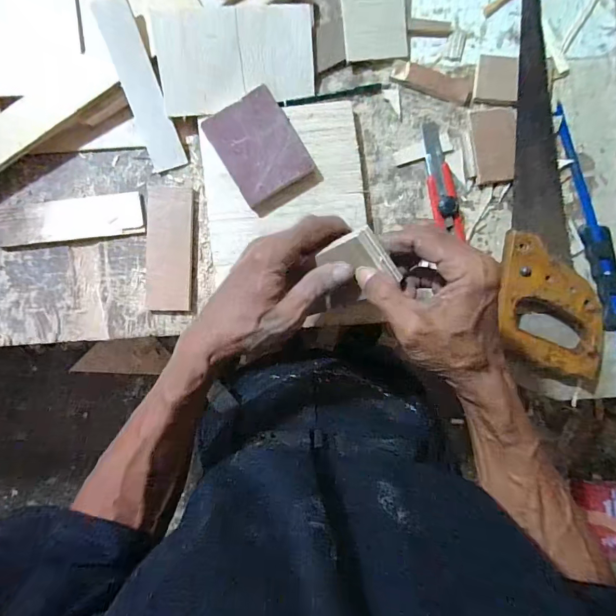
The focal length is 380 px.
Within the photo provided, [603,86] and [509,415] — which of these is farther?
[603,86]

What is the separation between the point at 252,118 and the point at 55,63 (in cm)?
23.4

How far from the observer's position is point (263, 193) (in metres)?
0.395

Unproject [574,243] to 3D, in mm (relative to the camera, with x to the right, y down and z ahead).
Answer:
(302, -75, 445)

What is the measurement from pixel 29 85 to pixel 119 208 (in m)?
0.160

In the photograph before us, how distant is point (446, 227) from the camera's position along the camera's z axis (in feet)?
1.429

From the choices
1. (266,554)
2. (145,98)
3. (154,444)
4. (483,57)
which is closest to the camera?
(266,554)

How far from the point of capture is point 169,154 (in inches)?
16.42

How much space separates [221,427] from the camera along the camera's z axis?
0.391 meters

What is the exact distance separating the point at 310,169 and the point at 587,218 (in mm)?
323

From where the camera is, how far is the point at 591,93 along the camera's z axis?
44.5 centimetres

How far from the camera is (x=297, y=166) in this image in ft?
1.308

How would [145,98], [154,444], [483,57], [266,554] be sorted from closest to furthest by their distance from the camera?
[266,554]
[154,444]
[145,98]
[483,57]

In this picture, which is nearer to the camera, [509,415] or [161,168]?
[509,415]

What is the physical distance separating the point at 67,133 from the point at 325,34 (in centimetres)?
31.2

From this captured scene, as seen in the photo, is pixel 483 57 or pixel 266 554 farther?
pixel 483 57

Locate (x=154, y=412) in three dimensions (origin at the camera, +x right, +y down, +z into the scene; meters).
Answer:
(-0.118, 0.079, 0.291)

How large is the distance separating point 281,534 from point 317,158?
0.353 m

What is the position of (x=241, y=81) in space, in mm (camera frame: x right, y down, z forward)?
(-72, -244, 400)

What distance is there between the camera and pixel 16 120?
401 mm

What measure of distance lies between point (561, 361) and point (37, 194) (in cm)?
60.4

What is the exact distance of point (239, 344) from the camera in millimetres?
274

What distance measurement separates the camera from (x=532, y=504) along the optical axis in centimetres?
27.6
